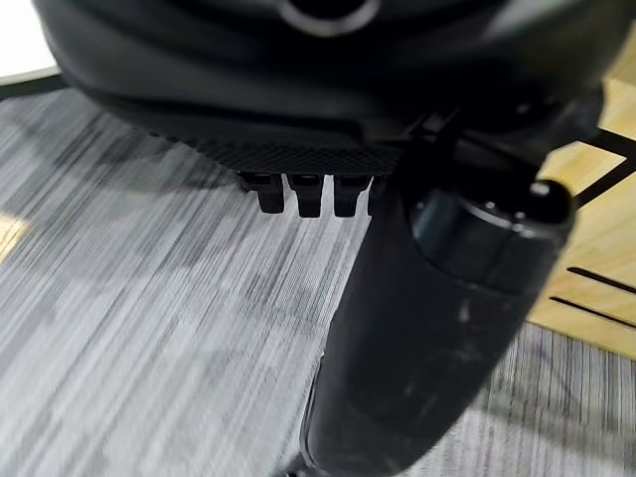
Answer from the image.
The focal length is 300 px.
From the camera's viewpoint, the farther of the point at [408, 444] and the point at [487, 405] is the point at [487, 405].
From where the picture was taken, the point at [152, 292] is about 24.6 inches away.
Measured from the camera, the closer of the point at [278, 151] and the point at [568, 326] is the point at [278, 151].
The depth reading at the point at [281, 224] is 28.2 inches.
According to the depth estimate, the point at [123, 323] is 23.4 inches from the camera.
